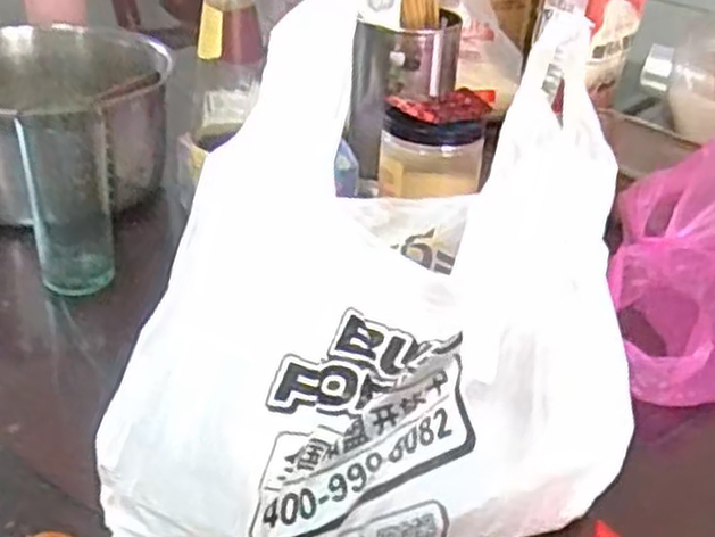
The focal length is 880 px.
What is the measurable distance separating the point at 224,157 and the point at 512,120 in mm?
142

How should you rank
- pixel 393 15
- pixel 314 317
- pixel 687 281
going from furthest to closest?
pixel 393 15, pixel 687 281, pixel 314 317

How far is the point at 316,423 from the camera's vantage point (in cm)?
41.3

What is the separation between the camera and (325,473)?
1.425 feet

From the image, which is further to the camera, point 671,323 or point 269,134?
point 671,323

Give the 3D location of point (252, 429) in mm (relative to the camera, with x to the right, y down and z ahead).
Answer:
(-47, 73, 403)

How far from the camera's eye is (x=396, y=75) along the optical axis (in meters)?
0.80

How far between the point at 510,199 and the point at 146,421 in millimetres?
210

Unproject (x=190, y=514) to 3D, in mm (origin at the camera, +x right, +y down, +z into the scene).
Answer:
(-80, 118, 424)

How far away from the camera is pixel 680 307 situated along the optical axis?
66.7 cm

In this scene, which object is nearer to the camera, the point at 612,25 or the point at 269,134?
the point at 269,134

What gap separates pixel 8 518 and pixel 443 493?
0.24 meters

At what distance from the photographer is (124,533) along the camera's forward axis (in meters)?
0.45

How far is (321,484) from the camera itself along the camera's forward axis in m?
0.43

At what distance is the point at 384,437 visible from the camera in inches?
17.39

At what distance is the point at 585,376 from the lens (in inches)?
18.80

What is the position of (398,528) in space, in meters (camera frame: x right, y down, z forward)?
(0.021, 0.131, 0.444)

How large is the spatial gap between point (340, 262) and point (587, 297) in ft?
0.52

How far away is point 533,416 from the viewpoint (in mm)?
464

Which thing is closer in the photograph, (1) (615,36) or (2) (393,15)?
(2) (393,15)

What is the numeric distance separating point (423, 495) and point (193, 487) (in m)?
0.12

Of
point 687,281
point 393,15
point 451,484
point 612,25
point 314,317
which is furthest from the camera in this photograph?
point 612,25

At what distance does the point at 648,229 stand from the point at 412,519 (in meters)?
0.34
